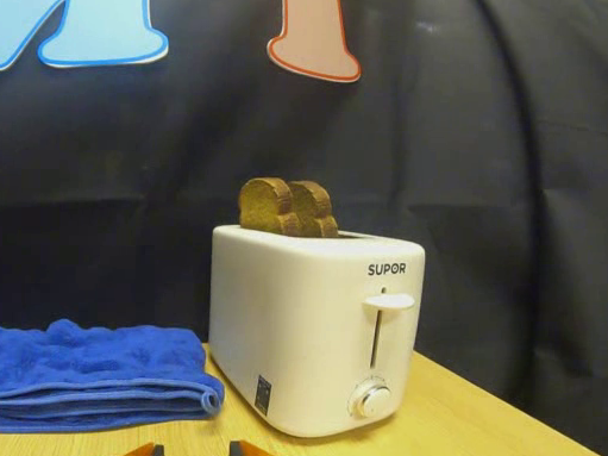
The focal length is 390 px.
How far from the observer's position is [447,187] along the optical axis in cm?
57.2

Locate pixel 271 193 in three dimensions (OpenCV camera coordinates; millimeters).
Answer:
(-27, -34, 328)

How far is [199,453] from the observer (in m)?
0.213

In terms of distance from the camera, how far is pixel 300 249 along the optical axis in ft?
0.814

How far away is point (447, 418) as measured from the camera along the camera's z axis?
290 millimetres

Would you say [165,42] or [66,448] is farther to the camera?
[165,42]

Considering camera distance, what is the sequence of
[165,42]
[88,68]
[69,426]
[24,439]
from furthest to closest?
[165,42] > [88,68] > [69,426] > [24,439]

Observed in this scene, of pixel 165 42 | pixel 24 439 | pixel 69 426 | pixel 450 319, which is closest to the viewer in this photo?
pixel 24 439

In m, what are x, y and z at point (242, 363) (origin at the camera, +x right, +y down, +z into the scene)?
(-0.049, 0.132, 0.304)

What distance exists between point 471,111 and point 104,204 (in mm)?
575

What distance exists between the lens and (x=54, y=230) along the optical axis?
355 mm

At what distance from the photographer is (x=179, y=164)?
1.377 feet

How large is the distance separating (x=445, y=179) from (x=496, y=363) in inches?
13.01

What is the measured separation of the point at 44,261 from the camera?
352 mm

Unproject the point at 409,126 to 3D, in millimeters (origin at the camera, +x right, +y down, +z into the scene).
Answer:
(180, -187, 590)

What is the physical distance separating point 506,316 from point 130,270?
1.804 ft

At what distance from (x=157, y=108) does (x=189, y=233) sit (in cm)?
17.4

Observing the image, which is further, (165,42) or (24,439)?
(165,42)

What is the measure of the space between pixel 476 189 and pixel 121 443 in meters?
0.588

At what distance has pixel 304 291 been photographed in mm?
243

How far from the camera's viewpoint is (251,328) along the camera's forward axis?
294 mm

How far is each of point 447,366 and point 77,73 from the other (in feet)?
2.268

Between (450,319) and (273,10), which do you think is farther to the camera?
(450,319)
